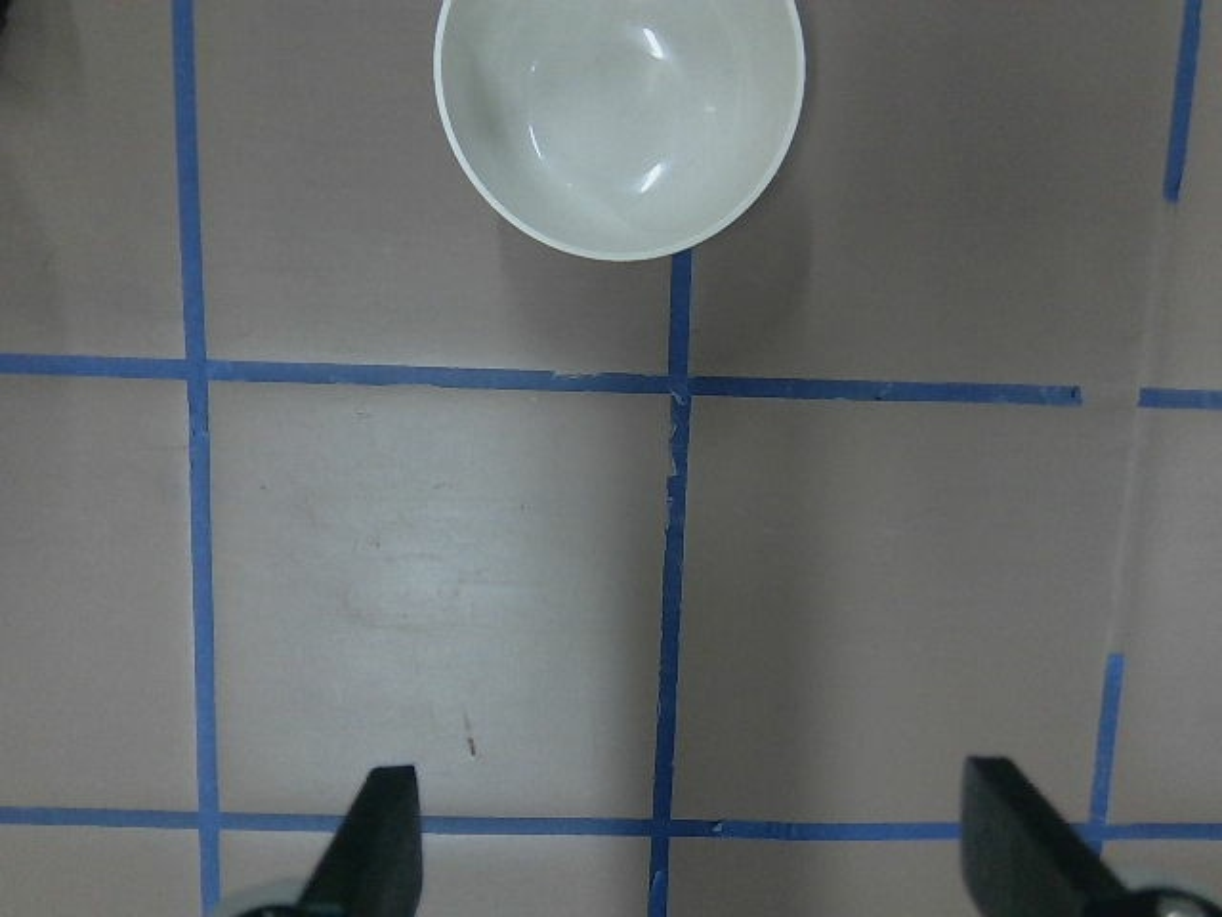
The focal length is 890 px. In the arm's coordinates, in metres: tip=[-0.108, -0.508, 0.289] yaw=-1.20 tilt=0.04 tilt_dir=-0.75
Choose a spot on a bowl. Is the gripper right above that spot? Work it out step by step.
Bowl: pixel (621, 128)
Going straight down, the gripper lands at: (622, 519)
Error right in the picture ≈ 0.004 m
Error up in the picture ≈ 0.192 m
Picture right, in the arm's axes = (cos(yaw), sin(yaw)) = (cos(-1.20), sin(-1.20)) = (0.362, -0.932)
Picture up, in the arm's axes = (-sin(yaw), cos(yaw)) = (0.932, 0.362)
Move = error right × picture right + error up × picture up = 0.004 × (0.362, -0.932) + 0.192 × (0.932, 0.362) = (0.180, 0.066) m
New position = tip + move = (-0.108, -0.508) + (0.180, 0.066) = (0.072, -0.442) m
Length of the move = √(0.180² + 0.066²) = 0.192 m
Lined up (within 0.02 m)? 0.192 ≥ 0.02, so no
